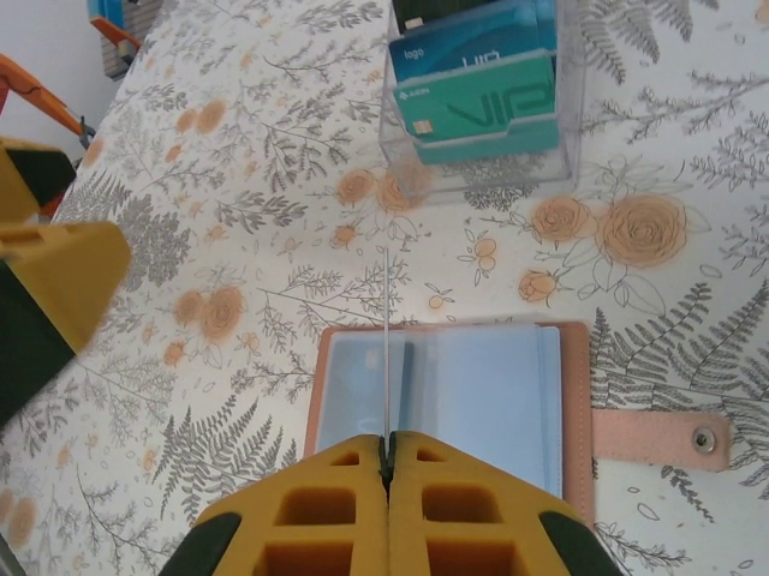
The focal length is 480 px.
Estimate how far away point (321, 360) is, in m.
0.297
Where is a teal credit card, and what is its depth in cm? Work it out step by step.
Pixel: (463, 102)
Endpoints: (403, 118), (554, 84)
Size in pixels = sqrt((554 - 403)**2 + (118 - 84)**2) = 155 px
Actual size ~ 8.7 cm
Distance from the camera = focal length * actual size / size in pixels = 480 * 8.7 / 155 = 26.9 cm
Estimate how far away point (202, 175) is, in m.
0.444
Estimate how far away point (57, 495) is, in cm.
39.6
